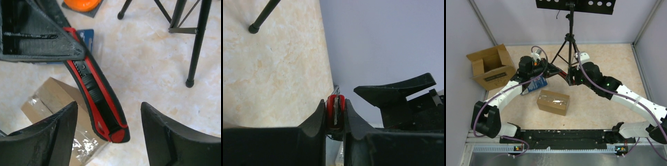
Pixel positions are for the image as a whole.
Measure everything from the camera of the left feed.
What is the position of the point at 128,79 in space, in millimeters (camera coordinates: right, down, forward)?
(48, -9, 408)

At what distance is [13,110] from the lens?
1.525ft

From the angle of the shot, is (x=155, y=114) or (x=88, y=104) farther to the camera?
(x=88, y=104)

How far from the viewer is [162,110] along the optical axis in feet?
1.218

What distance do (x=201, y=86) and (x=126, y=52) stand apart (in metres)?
0.214

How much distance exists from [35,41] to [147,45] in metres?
0.321

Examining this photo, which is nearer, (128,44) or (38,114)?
(38,114)

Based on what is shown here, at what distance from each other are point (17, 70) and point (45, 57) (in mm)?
413

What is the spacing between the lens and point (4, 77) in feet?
1.639

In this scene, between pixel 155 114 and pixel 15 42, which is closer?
pixel 155 114

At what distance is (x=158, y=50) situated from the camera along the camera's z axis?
406 millimetres

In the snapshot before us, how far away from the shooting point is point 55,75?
1.506 feet

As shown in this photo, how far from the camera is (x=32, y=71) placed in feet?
1.575

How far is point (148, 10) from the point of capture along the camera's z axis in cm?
43.8

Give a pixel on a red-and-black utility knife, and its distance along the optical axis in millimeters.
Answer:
[100,93], 166 millimeters

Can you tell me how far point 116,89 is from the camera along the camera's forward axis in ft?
1.340

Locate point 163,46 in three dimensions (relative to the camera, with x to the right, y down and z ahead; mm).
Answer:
(145, -99, 405)

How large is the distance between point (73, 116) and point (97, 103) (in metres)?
0.043
